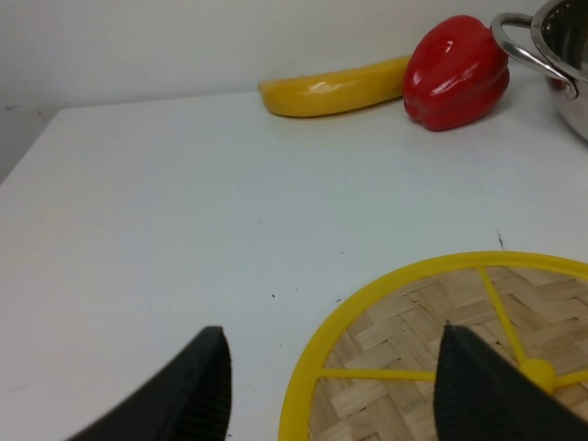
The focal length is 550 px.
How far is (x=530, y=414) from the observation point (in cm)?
7.9

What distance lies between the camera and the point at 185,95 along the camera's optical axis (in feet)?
1.78

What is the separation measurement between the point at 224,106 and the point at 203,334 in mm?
433

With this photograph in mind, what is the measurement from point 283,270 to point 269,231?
0.04 meters

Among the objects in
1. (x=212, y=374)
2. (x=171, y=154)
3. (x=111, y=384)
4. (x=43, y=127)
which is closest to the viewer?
(x=212, y=374)

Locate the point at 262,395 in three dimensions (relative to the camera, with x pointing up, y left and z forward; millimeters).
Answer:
(-85, 15, 268)

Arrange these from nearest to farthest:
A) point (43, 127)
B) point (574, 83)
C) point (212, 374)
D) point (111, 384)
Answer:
point (212, 374) → point (111, 384) → point (574, 83) → point (43, 127)

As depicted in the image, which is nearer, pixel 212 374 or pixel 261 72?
pixel 212 374

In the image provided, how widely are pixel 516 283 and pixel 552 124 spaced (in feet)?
0.64

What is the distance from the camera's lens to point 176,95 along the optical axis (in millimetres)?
544

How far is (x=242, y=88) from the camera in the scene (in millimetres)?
540

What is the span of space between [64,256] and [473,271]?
0.858 ft

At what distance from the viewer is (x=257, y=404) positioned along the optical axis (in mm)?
264

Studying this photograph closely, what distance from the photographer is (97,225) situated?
0.40 m

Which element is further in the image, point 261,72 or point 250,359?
point 261,72

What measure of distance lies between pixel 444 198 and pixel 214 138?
20.7 cm

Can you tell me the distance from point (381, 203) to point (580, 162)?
145 millimetres

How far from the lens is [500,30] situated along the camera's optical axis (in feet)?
1.26

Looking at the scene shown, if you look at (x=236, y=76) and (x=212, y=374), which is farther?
(x=236, y=76)

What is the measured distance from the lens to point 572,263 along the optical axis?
0.30 meters

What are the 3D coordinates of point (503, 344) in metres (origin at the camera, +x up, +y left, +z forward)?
(-0.058, -0.098, 0.255)

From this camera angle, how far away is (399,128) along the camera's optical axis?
1.483 ft

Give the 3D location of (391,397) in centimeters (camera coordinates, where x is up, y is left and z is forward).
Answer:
(-7.9, -4.3, 24.4)
